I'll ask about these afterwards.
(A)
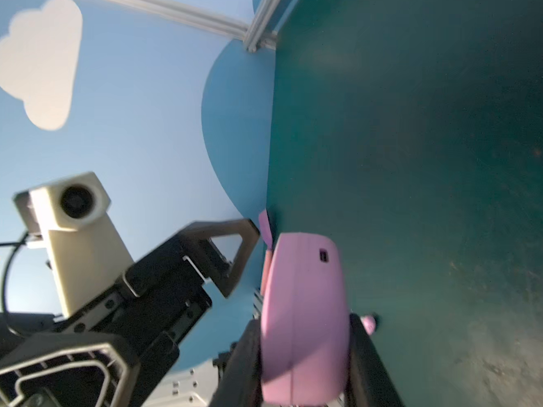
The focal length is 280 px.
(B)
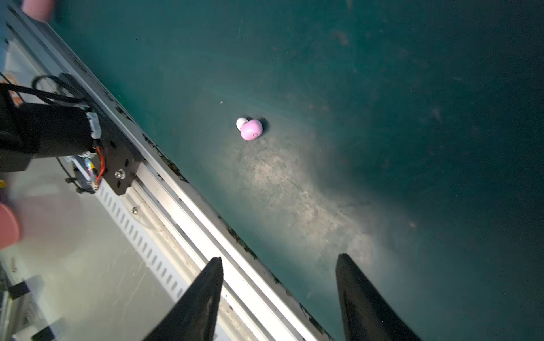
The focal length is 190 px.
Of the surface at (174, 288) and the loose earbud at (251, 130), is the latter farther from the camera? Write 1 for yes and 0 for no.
0
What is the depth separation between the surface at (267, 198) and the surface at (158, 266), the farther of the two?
Just about 70 millimetres.
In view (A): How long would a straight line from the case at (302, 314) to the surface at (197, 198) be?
Just about 759 millimetres.
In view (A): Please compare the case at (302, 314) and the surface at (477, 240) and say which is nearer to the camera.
The case at (302, 314) is nearer the lens.
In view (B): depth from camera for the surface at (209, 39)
The depth is 197 millimetres.
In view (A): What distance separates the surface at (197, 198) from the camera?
Its depth is about 807 millimetres.
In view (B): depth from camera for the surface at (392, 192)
It's roughly 148 millimetres from the lens.
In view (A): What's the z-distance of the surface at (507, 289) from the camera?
Estimated at 210 millimetres.
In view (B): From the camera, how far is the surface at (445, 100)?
I'd estimate 131 millimetres.
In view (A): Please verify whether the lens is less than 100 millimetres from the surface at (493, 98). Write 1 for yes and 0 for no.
0
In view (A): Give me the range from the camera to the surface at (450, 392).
About 259 millimetres.
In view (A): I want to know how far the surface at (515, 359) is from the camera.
That's 207 millimetres.
